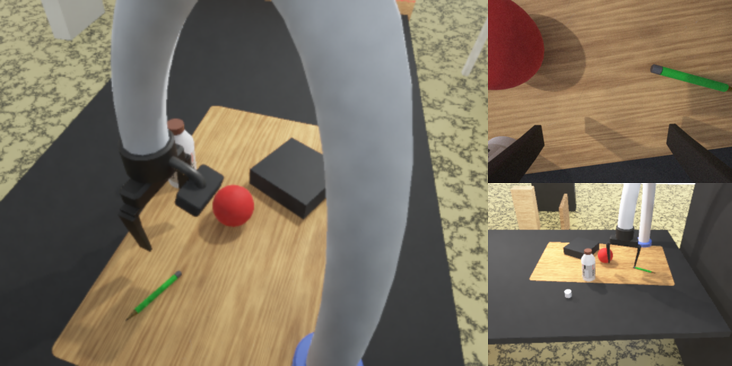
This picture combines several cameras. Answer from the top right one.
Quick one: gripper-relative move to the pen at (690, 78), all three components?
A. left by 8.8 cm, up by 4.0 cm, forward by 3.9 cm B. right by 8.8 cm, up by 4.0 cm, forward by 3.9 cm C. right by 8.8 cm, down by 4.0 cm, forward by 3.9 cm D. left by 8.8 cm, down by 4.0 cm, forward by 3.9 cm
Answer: B
